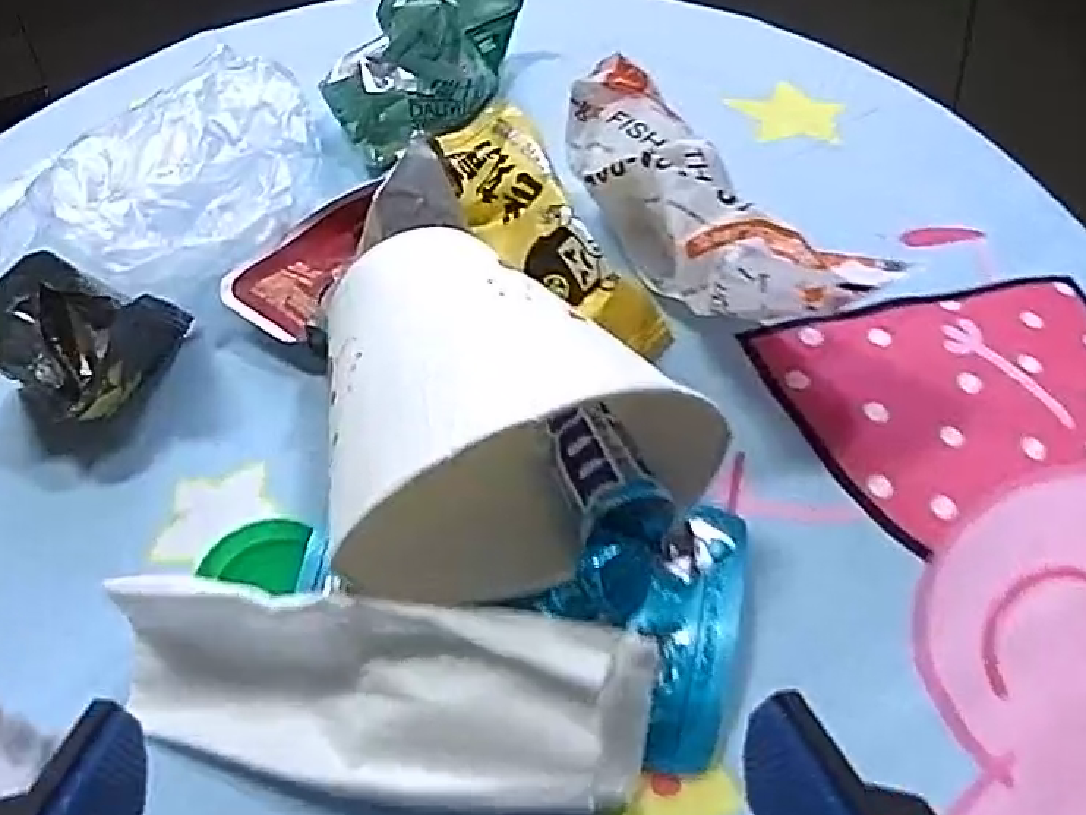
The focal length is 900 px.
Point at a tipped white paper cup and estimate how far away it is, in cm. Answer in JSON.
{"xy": [493, 432], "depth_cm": 15.8}
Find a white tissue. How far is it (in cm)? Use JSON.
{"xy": [406, 695], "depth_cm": 17.4}
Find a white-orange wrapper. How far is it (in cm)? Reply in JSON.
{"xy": [698, 198], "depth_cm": 22.9}
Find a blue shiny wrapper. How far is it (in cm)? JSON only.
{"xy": [684, 637], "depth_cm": 17.9}
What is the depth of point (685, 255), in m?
0.227
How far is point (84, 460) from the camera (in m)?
0.258
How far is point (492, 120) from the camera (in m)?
0.291
